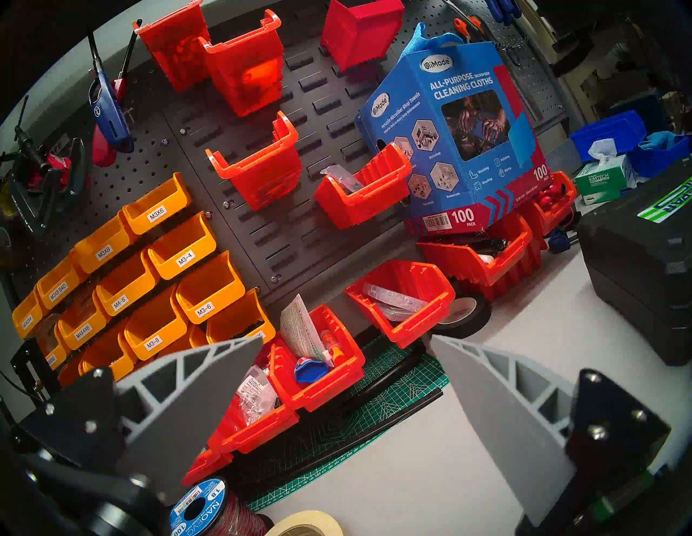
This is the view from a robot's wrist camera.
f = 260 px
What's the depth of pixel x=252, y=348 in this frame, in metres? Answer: Depth: 0.100 metres.
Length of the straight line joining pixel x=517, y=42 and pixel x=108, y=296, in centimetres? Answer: It comes to 107.3 centimetres.
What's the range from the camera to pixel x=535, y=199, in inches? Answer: That's 14.3 inches.
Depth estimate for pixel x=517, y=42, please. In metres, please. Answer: Looks like 0.557 metres.
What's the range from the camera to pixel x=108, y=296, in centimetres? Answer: Its depth is about 34.3 centimetres.
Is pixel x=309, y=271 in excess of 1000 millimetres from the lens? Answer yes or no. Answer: no
